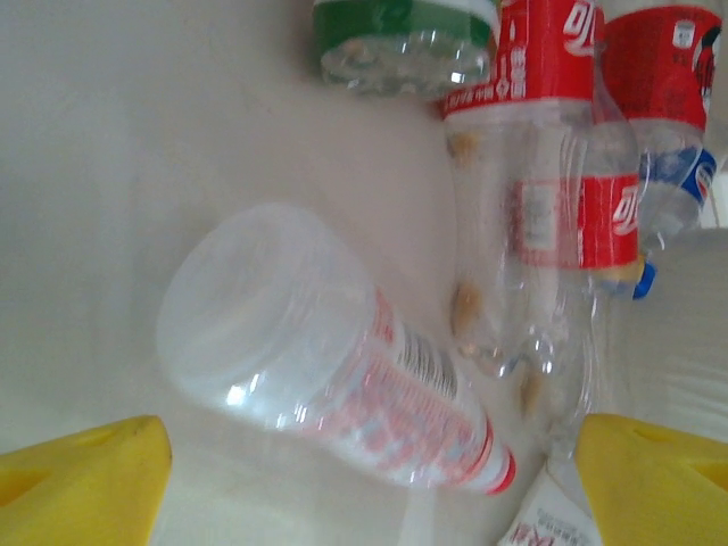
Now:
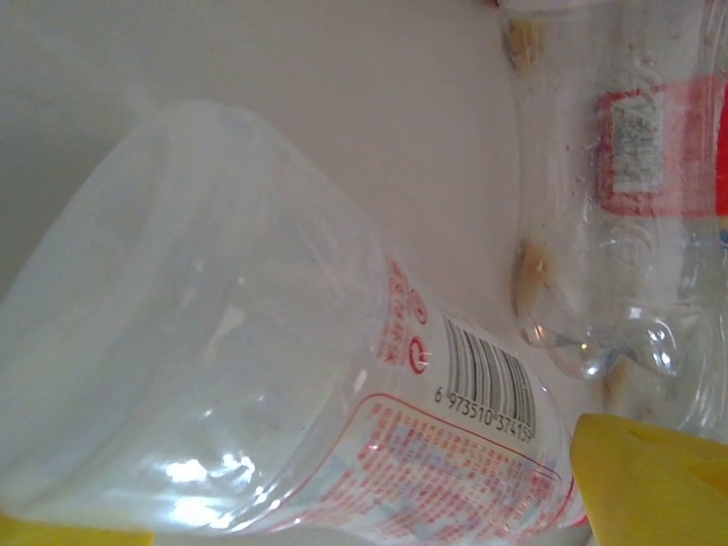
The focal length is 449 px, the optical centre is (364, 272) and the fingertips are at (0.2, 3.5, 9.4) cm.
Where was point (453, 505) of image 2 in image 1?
[408, 429]
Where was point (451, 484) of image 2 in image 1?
[406, 413]
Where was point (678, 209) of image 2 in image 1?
[557, 262]
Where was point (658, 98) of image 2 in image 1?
[549, 187]
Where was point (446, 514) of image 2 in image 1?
[404, 435]
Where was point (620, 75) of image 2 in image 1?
[526, 170]
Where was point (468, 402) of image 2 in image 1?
[415, 368]
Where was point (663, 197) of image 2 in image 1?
[550, 254]
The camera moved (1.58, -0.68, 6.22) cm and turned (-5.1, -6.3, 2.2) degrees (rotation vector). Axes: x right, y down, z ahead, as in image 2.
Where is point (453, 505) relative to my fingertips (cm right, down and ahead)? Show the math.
Match in image 1: (408, 429)
Lens distortion: small
Corrected for the turn = (408, 429) rotated by (5.1, 6.3, -2.2) degrees = (462, 385)
Parallax in y = 385 - 505 = -120 px
Pixels from centre = 385 - 272 = 113 px
Depth = (focal length * move down - pixels from centre * move ahead) / parallax = (449 * (-0.68) - 113 * 6.22) / (-120) = (-305.32 - 702.86) / (-120) = -1008.18 / (-120) = 8.4 cm
Right of the camera = (x - centre x) * depth / focal length = (453 - 364) * 8.4 / 449 = 1.7 cm
Down from the camera = (y - centre y) * depth / focal length = (505 - 272) * 8.4 / 449 = 4.4 cm
From the fingertips = (right, down, depth) - fingertips = (1.7, 4.4, 8.4) - (0.2, 3.5, 9.4) = (1.5, 0.9, -1.0) cm
Would closing now pinch that exact spot? yes
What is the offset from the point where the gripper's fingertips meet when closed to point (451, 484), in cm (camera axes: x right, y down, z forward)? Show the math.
Match in image 1: (406, 413)
Lens distortion: small
Corrected for the turn = (406, 413) rotated by (5.1, 6.3, -2.2) degrees = (460, 370)
Parallax in y = 370 - 484 = -114 px
Pixels from centre = 370 - 272 = 98 px
Depth = (focal length * move down - pixels from centre * move ahead) / parallax = (449 * (-0.68) - 98 * 6.22) / (-114) = (-305.32 - 609.56) / (-114) = -914.88 / (-114) = 8.0 cm
Right of the camera = (x - centre x) * depth / focal length = (451 - 364) * 8.0 / 449 = 1.6 cm
Down from the camera = (y - centre y) * depth / focal length = (484 - 272) * 8.0 / 449 = 3.8 cm
From the fingertips = (right, down, depth) - fingertips = (1.6, 3.8, 8.0) - (0.2, 3.5, 9.4) = (1.4, 0.3, -1.4) cm
Would closing now pinch that exact spot? yes
